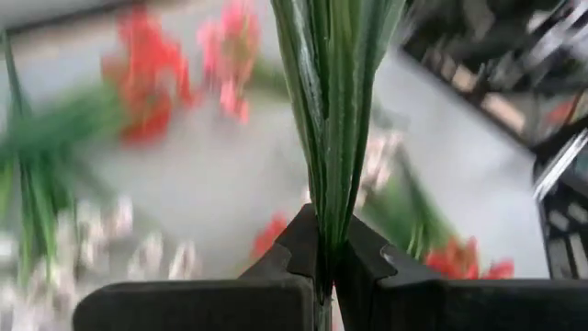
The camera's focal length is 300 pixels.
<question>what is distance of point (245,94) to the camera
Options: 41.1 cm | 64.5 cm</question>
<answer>41.1 cm</answer>
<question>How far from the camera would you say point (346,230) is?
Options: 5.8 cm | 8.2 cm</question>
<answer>8.2 cm</answer>
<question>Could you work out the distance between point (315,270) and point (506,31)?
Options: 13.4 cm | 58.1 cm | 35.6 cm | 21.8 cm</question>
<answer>35.6 cm</answer>
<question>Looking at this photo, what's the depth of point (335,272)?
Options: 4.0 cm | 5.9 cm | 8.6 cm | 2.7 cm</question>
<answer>8.6 cm</answer>
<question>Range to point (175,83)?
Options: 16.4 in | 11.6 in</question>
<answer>11.6 in</answer>
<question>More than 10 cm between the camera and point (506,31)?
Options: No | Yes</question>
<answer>Yes</answer>
